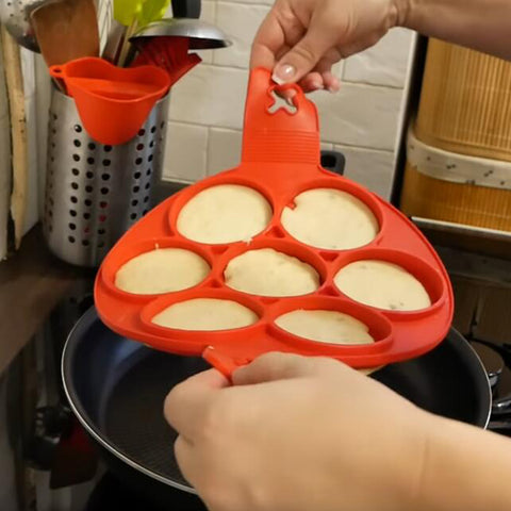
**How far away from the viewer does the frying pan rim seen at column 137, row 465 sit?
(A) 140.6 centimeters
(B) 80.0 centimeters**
(B)

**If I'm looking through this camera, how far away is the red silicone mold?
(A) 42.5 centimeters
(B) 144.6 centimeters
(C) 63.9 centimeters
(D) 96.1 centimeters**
(D)

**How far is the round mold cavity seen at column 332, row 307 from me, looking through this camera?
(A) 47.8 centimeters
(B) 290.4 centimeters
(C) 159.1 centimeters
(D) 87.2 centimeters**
(D)

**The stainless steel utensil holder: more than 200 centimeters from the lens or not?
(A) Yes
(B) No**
(B)

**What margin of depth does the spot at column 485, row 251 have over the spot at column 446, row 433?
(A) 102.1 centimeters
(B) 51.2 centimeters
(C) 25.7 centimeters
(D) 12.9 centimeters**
(B)

